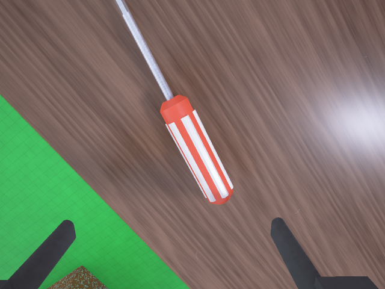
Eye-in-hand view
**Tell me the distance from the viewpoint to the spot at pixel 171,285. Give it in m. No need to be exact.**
1.17 m

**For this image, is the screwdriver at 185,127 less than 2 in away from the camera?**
no

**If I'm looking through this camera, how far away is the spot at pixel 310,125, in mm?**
120 mm

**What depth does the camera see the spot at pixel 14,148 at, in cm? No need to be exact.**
95 cm

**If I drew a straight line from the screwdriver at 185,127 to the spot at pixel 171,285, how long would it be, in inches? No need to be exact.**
52 in

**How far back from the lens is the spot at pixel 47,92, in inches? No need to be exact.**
5 in

